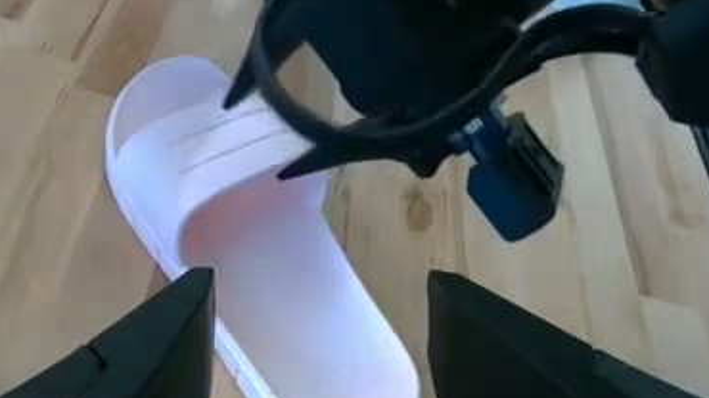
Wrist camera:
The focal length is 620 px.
| range to the pink slide from gripper tips | 8.7 inches |
